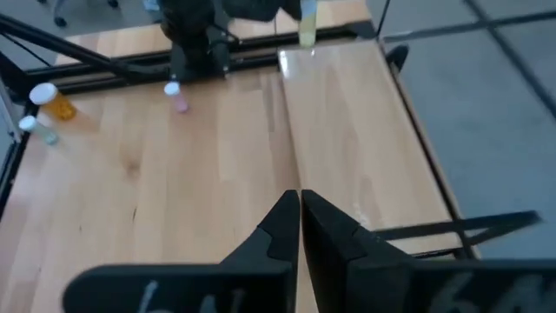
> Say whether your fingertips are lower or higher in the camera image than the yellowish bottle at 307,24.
Lower
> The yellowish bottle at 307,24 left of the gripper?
Nope
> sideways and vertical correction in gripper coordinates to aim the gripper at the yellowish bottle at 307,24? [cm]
3.1cm right / 8.7cm up
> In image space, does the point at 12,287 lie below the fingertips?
Yep
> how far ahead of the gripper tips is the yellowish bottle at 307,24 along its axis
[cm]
~33.7cm
